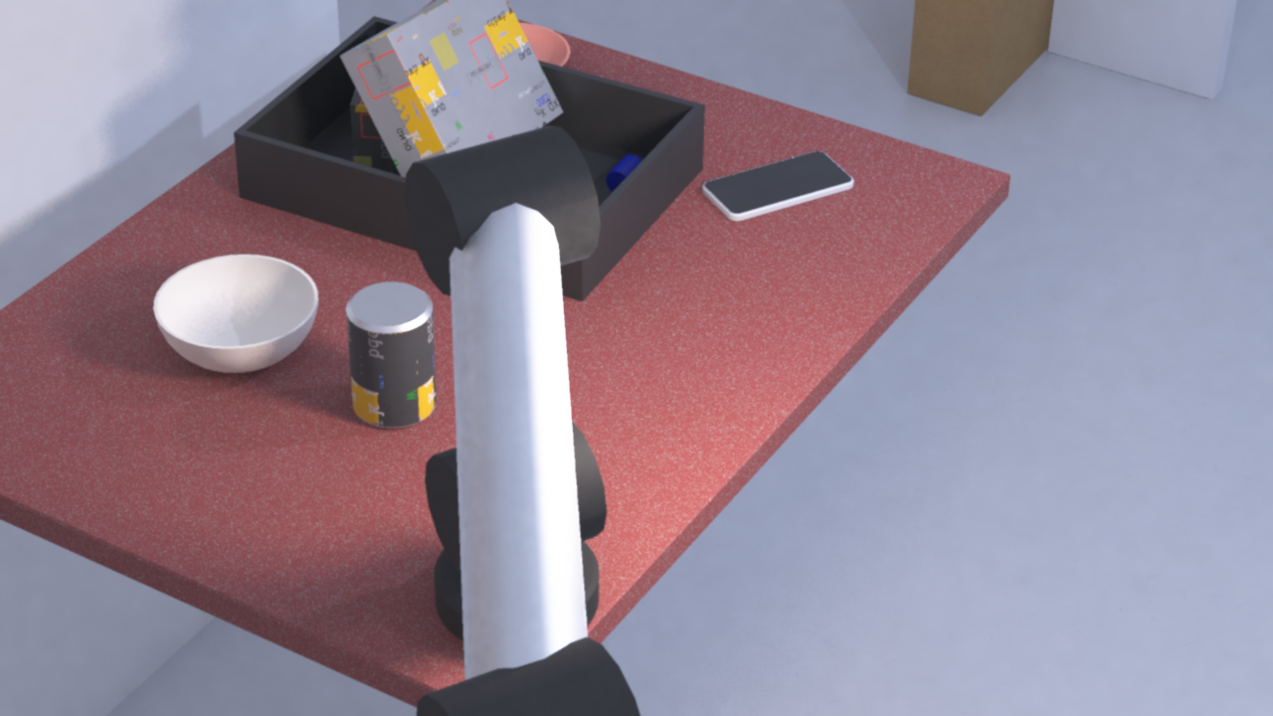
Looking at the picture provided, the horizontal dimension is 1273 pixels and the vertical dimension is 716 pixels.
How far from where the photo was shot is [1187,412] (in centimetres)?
358.1

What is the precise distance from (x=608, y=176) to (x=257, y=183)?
13.47 inches

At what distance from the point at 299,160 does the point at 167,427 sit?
349 mm

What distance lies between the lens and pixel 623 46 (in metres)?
4.365

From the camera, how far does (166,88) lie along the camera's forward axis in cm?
279.4

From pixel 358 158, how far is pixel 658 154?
0.310 meters

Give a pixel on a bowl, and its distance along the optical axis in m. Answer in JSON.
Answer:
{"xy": [237, 311], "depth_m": 2.408}

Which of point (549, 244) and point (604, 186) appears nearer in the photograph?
point (549, 244)

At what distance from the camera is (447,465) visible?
199.9cm

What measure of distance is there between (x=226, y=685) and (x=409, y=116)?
3.082 ft

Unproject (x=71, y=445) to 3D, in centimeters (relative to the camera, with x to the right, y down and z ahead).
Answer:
(-48.7, 7.5, 226.3)

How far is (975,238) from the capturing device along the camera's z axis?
12.853 feet

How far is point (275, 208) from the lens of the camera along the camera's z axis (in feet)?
8.411

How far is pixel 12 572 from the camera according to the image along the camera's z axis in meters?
2.833

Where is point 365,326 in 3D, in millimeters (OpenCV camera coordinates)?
(-229, -27, 2225)

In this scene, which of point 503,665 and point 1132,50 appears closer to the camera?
point 503,665

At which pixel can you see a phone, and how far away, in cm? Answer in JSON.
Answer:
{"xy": [777, 185], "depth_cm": 259.5}

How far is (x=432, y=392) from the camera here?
2.288 meters

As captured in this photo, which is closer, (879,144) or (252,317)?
(252,317)
